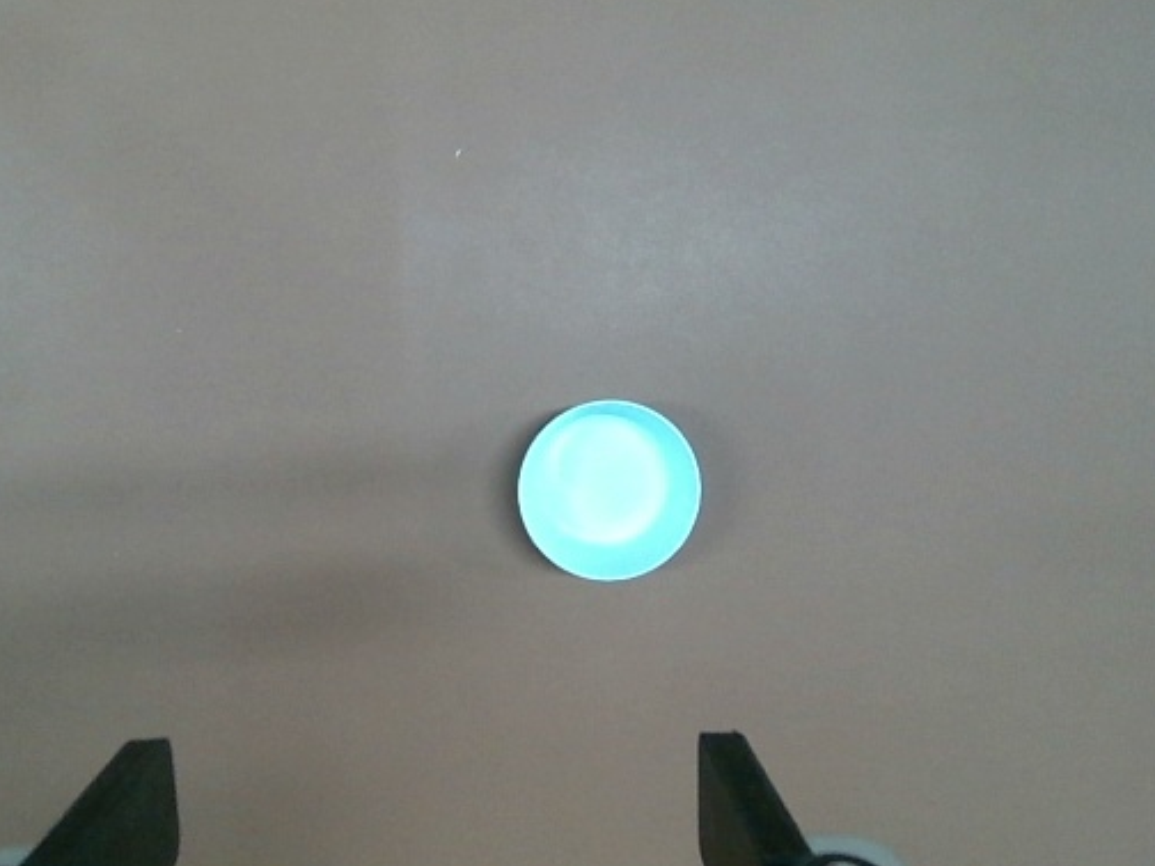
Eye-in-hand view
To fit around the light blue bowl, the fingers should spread 12 cm.
